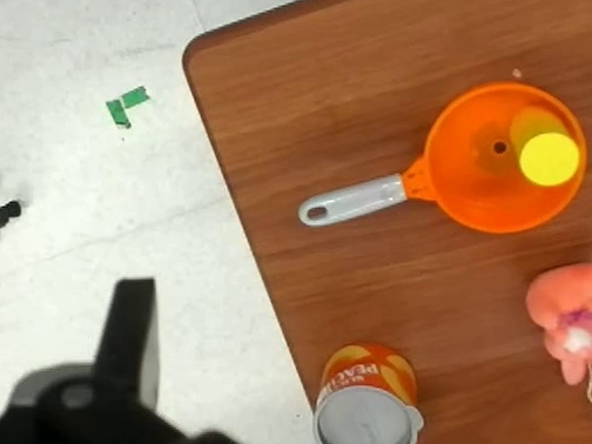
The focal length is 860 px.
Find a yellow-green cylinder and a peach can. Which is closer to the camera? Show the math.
Yellow-green cylinder: pixel (549, 159), depth ~ 45.2 cm
Peach can: pixel (370, 421), depth ~ 56.2 cm
Depths: 45.2 < 56.2
Closer to the camera: yellow-green cylinder
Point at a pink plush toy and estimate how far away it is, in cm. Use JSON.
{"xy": [563, 308], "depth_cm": 53.8}
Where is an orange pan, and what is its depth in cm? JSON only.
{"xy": [473, 194], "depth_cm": 53.7}
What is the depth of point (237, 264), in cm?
146.4
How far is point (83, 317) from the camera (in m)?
1.57
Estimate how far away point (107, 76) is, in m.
1.36
